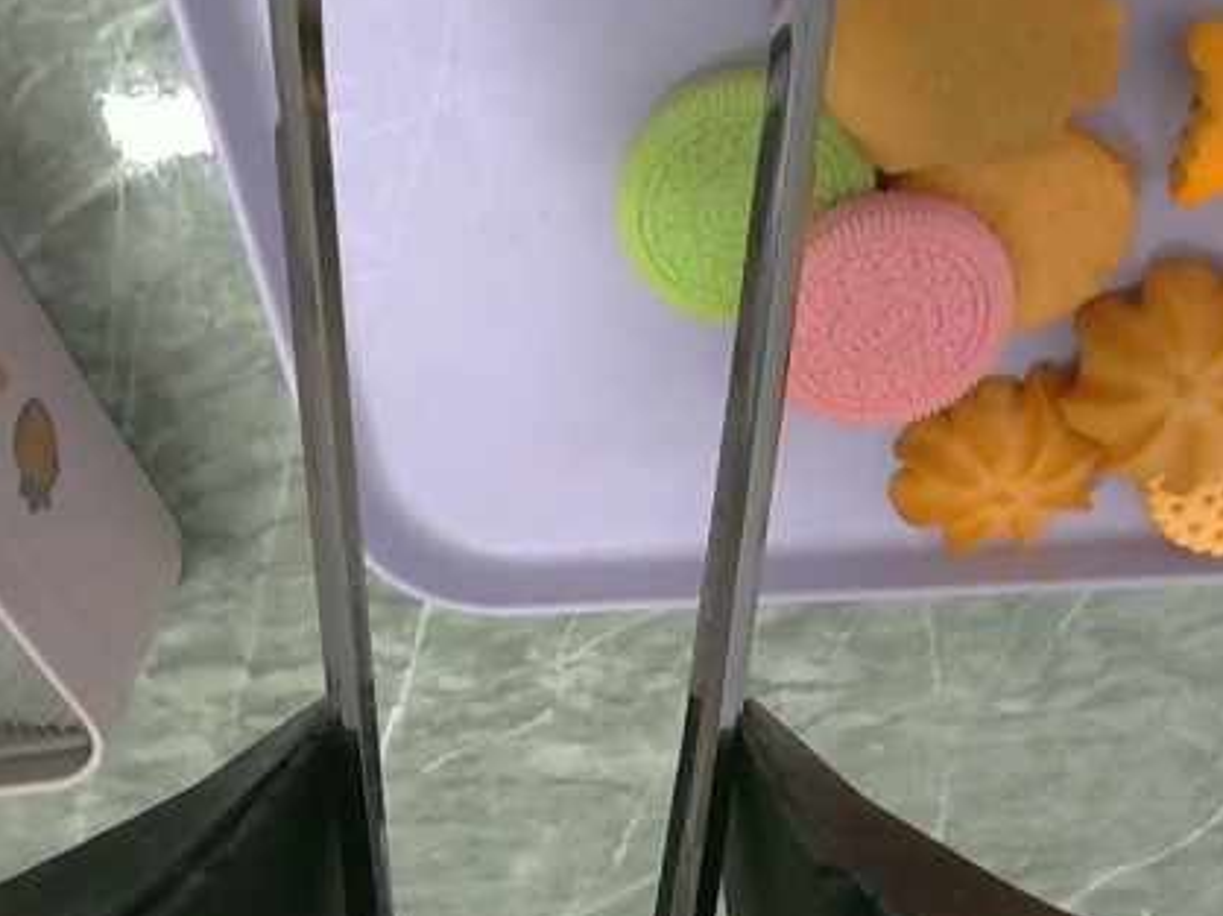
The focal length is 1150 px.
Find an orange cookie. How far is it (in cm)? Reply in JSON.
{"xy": [1189, 378], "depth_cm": 20.0}
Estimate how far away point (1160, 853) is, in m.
0.34
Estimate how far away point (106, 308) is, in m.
0.23
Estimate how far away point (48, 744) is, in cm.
24.7
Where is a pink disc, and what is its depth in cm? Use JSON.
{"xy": [911, 294], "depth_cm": 19.4}
